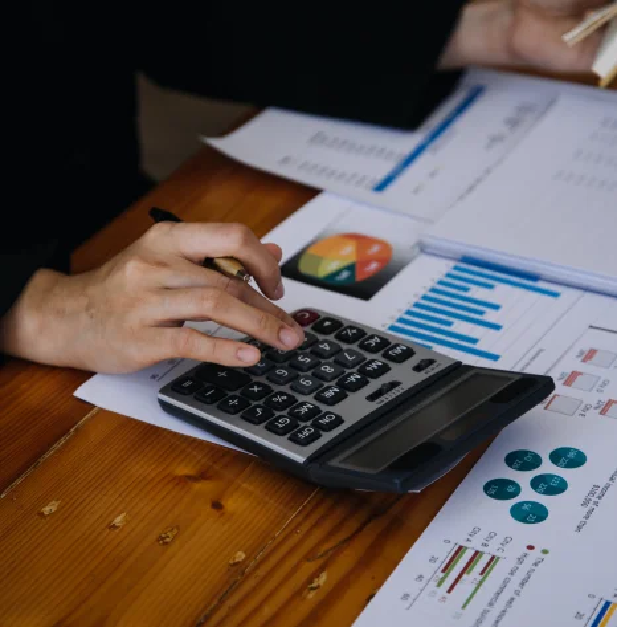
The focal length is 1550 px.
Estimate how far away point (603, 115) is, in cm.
107.3
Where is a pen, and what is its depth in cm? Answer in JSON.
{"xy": [207, 263], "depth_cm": 85.8}
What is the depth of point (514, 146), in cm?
105.3
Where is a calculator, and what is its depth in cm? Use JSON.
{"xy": [352, 407], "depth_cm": 78.6}
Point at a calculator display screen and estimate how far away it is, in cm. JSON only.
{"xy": [428, 422], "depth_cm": 77.0}
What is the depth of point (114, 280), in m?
0.867
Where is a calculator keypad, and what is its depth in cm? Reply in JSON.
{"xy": [307, 383], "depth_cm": 80.4}
